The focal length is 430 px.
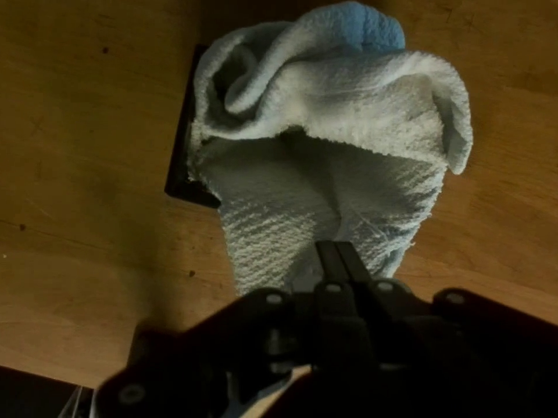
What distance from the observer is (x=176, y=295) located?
1.281 ft

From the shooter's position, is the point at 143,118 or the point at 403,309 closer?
the point at 403,309

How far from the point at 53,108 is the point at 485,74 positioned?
344 millimetres

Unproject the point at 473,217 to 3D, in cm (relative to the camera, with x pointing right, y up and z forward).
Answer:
(16.8, -0.7, 37.7)

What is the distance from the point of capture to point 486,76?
34.3cm

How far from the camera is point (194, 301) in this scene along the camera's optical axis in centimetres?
39.3

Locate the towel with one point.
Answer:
(315, 174)

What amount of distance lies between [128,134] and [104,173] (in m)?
0.04

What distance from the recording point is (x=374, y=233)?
20.2cm

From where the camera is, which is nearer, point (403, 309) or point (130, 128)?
point (403, 309)

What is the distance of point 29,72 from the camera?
32.9 cm

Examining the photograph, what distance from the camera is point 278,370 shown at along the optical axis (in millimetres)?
122

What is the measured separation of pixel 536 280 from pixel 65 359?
0.45 meters

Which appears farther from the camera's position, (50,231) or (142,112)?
(50,231)

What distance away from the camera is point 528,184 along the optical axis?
1.212 feet

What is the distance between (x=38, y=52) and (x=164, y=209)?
157mm

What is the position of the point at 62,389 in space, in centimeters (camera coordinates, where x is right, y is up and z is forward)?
(-48.9, -40.9, 93.8)

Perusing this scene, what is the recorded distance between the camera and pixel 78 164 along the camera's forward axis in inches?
13.85
